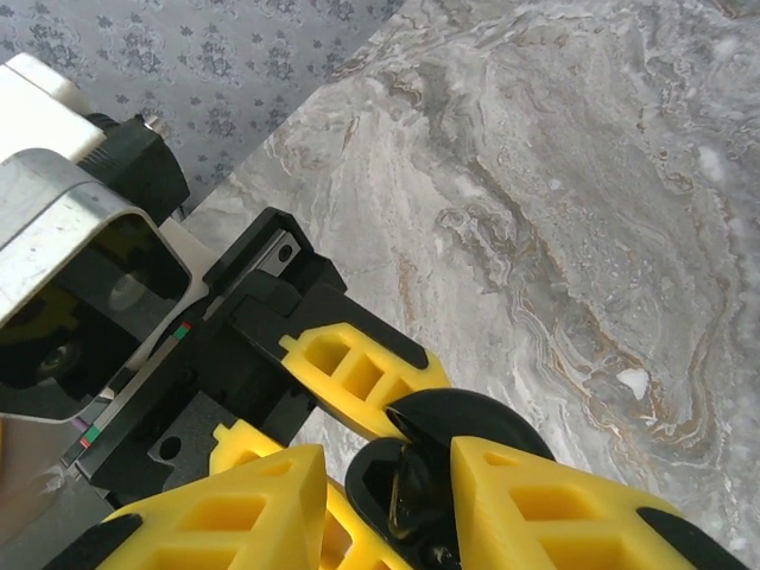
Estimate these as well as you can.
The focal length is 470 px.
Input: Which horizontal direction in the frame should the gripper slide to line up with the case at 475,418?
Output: right
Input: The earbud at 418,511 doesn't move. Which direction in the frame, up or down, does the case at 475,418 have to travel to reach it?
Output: down
